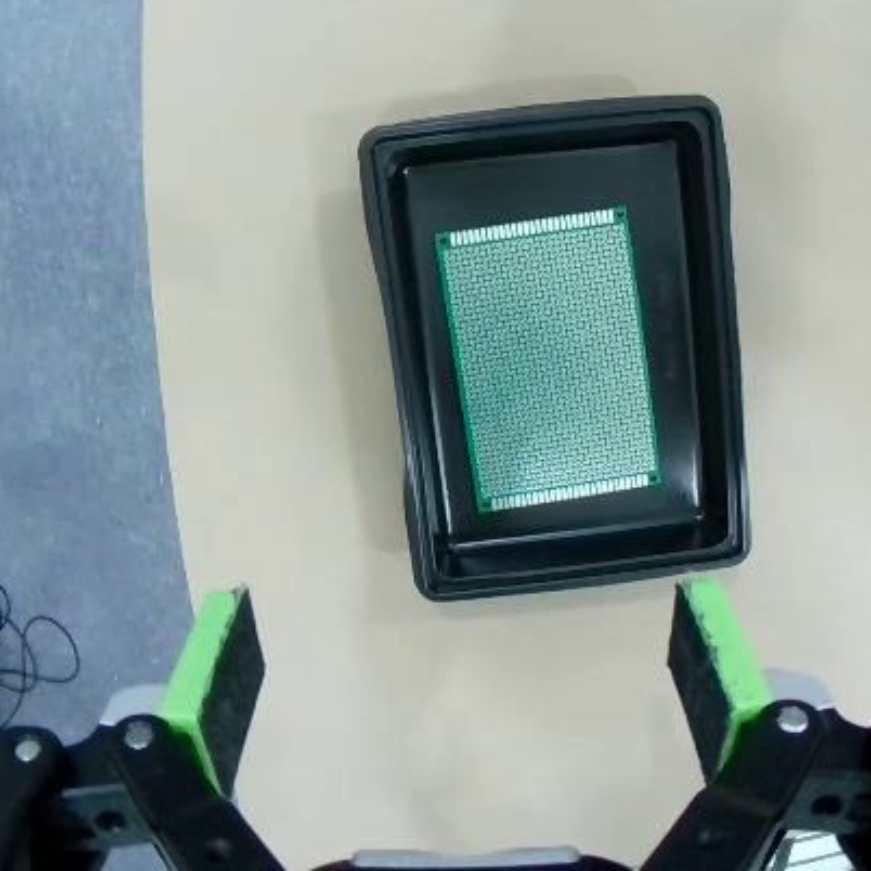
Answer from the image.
Let's figure out how wide the black tray is.

approx. 13.3 centimeters

how long the black tray in real life

approx. 19.1 centimeters

